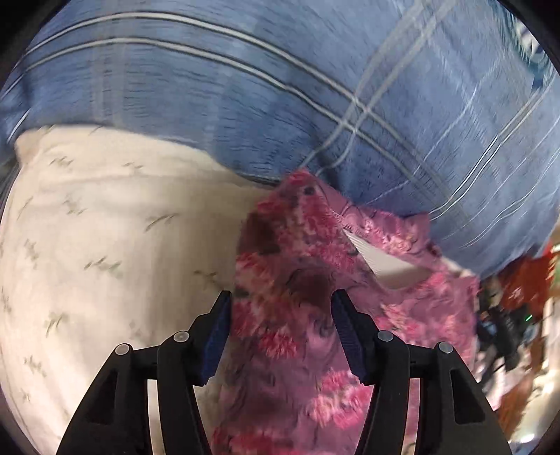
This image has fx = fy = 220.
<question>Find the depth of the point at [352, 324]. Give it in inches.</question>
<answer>approx. 3 in</answer>
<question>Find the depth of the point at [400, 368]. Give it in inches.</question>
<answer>approx. 2 in</answer>
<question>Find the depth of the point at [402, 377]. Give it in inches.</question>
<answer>approx. 2 in</answer>
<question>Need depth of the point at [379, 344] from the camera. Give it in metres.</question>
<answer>approx. 0.06 m</answer>
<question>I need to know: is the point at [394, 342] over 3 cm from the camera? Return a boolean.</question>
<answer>true</answer>
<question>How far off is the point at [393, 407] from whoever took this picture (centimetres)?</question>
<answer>approx. 4 cm</answer>
